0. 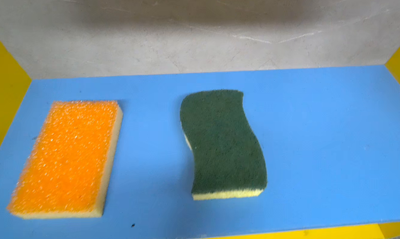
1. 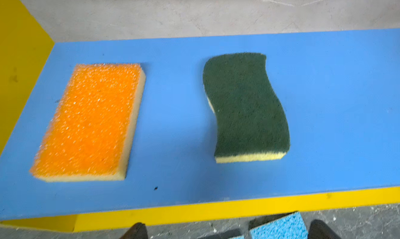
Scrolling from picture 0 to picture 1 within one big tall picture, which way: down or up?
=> down
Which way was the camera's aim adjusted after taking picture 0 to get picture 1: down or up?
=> down
